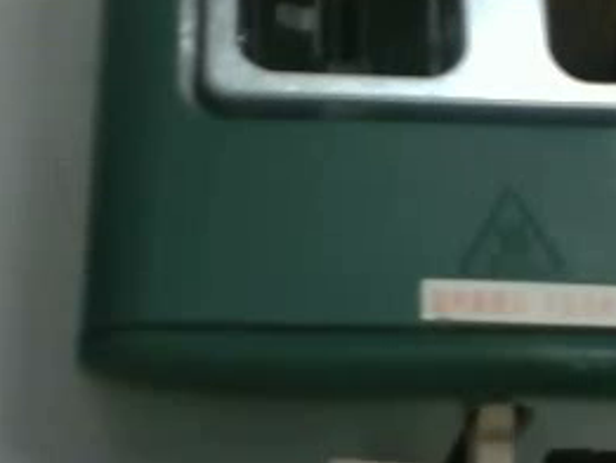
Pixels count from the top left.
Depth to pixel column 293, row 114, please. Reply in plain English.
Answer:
Pixel column 293, row 114 sits about 8.5 in away.
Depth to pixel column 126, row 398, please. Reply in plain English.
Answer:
Pixel column 126, row 398 sits about 8.4 in away.
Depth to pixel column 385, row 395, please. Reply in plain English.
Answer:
Pixel column 385, row 395 sits about 8.2 in away.
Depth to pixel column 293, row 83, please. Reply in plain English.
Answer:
Pixel column 293, row 83 sits about 8.5 in away.
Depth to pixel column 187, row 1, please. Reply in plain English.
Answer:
Pixel column 187, row 1 sits about 8.8 in away.
